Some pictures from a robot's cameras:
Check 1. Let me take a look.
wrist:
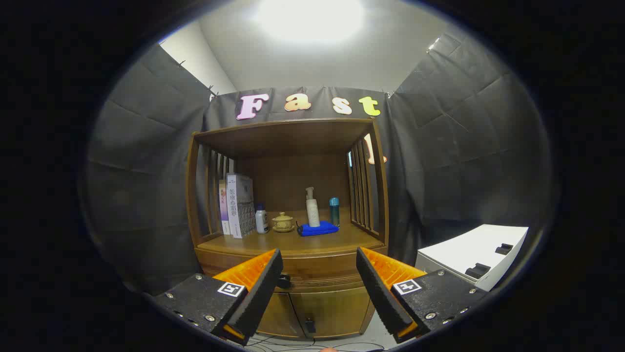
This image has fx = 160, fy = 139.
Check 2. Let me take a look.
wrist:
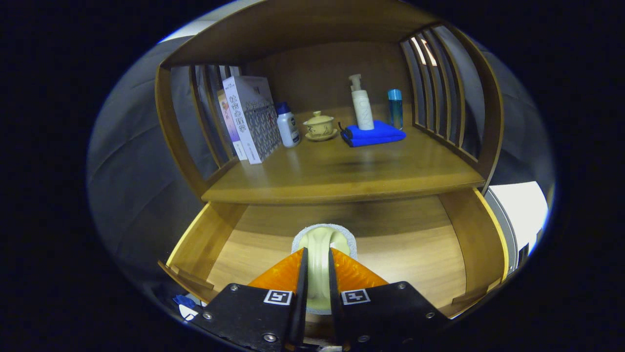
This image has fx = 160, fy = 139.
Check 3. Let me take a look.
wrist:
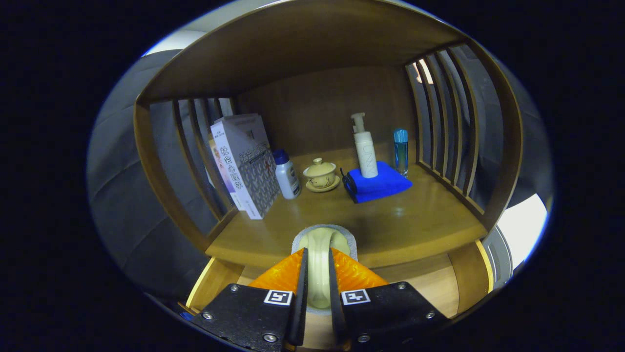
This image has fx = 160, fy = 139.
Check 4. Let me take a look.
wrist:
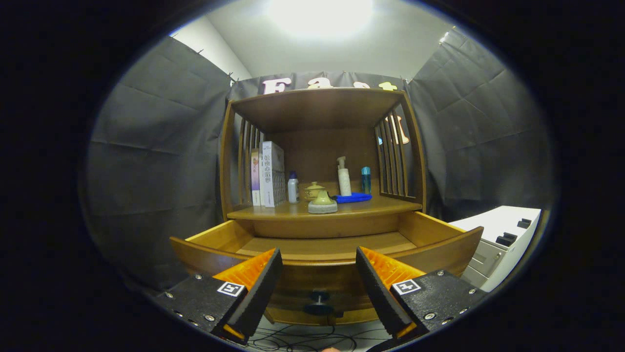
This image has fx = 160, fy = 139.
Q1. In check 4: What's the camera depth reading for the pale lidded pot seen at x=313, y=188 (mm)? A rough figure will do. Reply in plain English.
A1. The depth at the pale lidded pot seen at x=313, y=188 is 592 mm.

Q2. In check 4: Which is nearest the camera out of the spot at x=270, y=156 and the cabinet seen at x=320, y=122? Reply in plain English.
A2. Looking at the spot at x=270, y=156 and the cabinet seen at x=320, y=122, what sits nearer the lens is the spot at x=270, y=156.

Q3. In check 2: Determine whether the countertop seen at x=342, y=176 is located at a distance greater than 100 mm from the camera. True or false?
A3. True

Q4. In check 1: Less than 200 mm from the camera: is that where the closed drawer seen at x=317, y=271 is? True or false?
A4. False

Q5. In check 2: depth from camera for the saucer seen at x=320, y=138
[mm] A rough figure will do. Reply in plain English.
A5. From the lens, the saucer seen at x=320, y=138 is about 390 mm away.

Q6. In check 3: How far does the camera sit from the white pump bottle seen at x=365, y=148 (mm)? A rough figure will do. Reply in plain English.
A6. The camera is separated from the white pump bottle seen at x=365, y=148 by 359 mm.

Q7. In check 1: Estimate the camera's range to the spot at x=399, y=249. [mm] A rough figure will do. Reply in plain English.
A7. The distance from the camera to the spot at x=399, y=249 is 1106 mm.

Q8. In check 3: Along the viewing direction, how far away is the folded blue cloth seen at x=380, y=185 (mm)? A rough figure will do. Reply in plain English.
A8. The folded blue cloth seen at x=380, y=185 is at a depth of 329 mm.

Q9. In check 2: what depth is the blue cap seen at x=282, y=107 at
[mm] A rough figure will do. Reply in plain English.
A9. The blue cap seen at x=282, y=107 has a depth from the camera of 343 mm.

